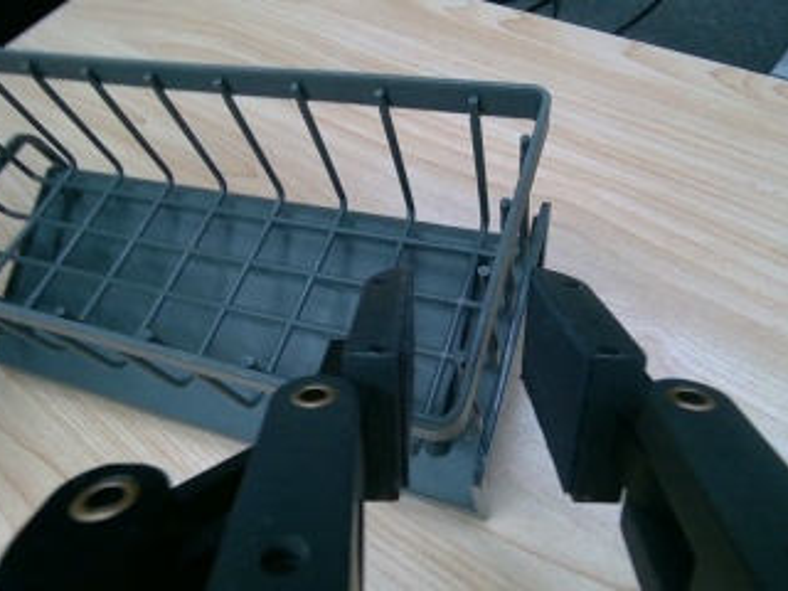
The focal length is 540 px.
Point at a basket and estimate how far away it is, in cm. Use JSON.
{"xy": [166, 208], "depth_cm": 24.0}
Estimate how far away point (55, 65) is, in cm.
19.3
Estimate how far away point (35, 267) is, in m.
0.241
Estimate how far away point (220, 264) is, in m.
0.224
